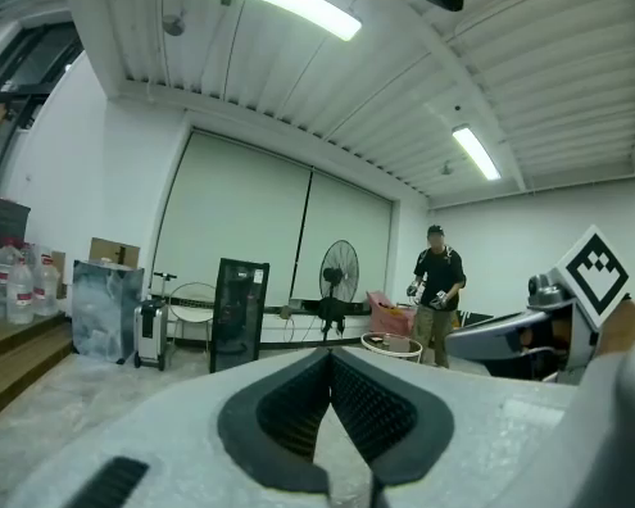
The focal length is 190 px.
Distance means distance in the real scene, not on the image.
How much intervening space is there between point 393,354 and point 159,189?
9.324 feet

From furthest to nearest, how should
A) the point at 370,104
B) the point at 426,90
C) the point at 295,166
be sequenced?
the point at 295,166
the point at 370,104
the point at 426,90

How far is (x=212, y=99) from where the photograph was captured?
188.0 cm

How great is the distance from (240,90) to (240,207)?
56.52 inches

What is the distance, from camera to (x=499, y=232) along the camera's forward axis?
99.75 inches

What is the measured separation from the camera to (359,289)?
3.198m

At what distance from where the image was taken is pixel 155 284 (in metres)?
1.815

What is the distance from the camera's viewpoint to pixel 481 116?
55.53 inches

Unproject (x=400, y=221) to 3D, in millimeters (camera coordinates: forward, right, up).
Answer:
(3393, 1549, 613)

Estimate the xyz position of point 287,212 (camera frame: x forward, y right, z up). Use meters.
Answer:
(2.664, -0.415, 0.584)

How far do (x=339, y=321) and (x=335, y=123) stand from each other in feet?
8.953

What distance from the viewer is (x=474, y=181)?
8.769 feet

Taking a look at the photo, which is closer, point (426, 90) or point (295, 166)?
point (426, 90)

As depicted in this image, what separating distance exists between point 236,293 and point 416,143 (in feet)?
9.132

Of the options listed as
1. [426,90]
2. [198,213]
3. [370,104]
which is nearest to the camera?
[426,90]

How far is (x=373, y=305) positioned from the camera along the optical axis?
271.6cm

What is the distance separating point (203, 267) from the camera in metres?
2.164

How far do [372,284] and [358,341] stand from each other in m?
1.027

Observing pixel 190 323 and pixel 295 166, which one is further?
pixel 295 166

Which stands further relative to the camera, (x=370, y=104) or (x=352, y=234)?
(x=352, y=234)

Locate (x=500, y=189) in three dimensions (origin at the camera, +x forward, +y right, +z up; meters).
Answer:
(2.452, 3.148, 1.125)

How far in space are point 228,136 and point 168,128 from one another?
0.776m

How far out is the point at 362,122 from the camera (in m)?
2.110
